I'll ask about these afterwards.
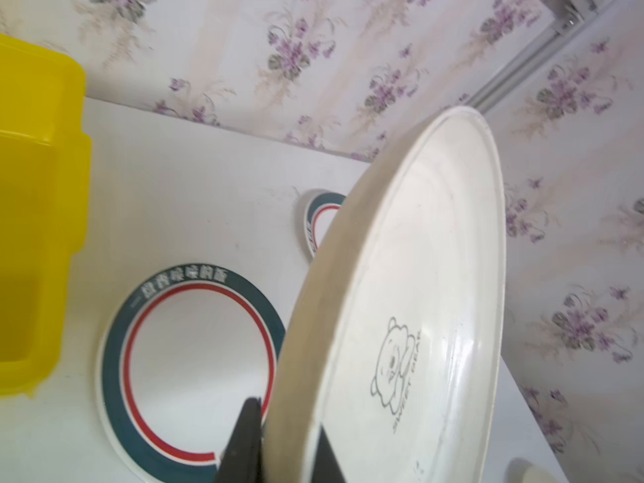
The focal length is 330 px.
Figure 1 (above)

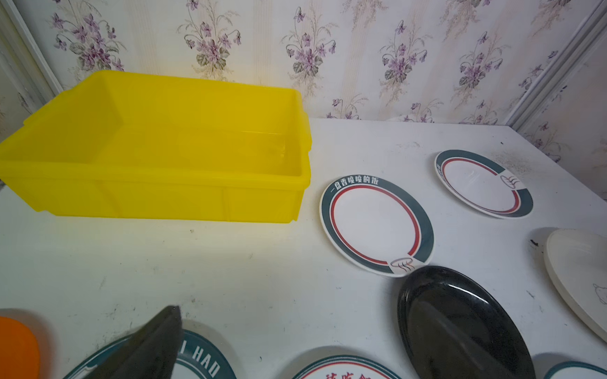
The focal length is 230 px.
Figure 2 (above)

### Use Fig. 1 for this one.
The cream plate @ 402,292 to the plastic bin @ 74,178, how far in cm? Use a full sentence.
The distance separating the cream plate @ 402,292 and the plastic bin @ 74,178 is roughly 21.7 cm.

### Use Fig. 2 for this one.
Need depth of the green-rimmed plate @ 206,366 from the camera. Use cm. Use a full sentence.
Seen from the camera, the green-rimmed plate @ 206,366 lies at a depth of 22.6 cm.

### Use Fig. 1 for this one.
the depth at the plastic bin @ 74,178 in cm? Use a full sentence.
The distance between the lens and the plastic bin @ 74,178 is 20.5 cm.

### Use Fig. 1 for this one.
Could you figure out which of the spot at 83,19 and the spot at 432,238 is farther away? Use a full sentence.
Of the two, the spot at 83,19 and the spot at 432,238, the farther is the spot at 83,19.

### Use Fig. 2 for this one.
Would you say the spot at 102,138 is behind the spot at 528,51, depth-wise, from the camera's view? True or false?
false

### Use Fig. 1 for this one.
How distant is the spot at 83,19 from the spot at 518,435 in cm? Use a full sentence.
The distance separating the spot at 518,435 and the spot at 83,19 is roughly 78.4 cm.

